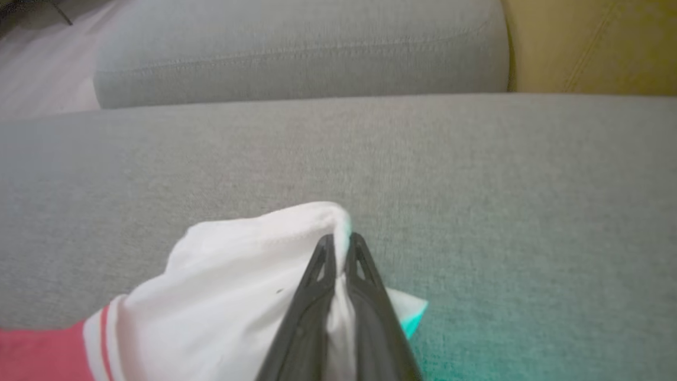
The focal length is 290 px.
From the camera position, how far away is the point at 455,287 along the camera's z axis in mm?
111

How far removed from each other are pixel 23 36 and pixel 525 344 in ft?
8.845

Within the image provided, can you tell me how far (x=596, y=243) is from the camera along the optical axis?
115mm

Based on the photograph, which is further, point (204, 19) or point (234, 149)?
point (204, 19)

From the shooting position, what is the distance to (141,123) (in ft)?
0.772

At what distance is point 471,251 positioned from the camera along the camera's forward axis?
0.394 feet

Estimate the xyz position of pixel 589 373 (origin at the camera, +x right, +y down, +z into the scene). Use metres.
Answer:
(0.083, 0.060, 0.087)

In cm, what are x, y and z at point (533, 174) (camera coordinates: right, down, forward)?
(9.6, -0.8, 14.3)

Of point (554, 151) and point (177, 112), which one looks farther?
point (177, 112)

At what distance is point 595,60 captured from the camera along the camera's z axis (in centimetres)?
26.8

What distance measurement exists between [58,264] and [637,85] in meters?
0.448

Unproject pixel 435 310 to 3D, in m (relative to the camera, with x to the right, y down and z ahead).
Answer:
(0.037, 0.046, 0.107)

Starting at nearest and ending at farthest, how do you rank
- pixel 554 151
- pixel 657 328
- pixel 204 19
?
pixel 657 328 < pixel 554 151 < pixel 204 19

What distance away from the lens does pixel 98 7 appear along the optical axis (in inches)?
64.60

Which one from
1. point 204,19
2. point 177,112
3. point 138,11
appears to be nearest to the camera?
point 177,112

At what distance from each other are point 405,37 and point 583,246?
10.63 inches

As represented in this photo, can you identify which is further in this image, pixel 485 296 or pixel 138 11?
pixel 138 11

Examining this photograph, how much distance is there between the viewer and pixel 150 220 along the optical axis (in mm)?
160

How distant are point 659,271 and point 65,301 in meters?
0.263

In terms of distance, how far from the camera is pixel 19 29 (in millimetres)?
1804

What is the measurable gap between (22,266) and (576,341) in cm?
27.1

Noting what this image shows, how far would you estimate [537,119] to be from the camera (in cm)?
17.1

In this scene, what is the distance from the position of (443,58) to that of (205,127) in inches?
9.68
